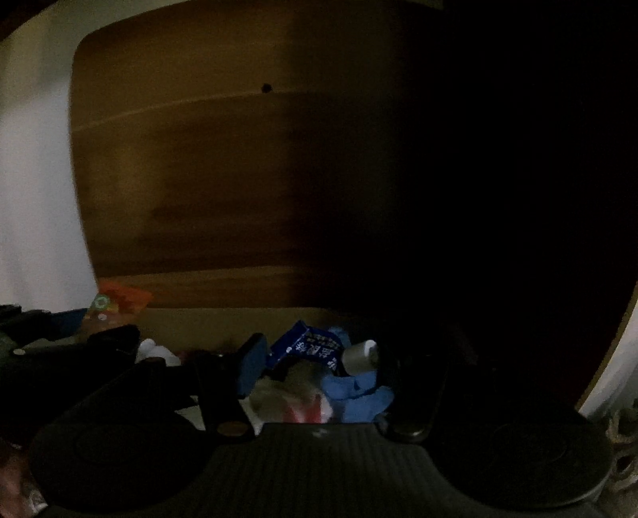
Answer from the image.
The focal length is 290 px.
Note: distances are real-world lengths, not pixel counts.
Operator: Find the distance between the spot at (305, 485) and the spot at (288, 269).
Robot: Approx. 210 mm.
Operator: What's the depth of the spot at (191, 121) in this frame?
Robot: Approx. 186 mm.
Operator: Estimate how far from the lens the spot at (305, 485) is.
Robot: Approx. 41 mm.
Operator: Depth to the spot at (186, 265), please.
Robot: Approx. 233 mm.
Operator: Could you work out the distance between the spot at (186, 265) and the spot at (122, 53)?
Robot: Approx. 193 mm.
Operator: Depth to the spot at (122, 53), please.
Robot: Approx. 148 mm.
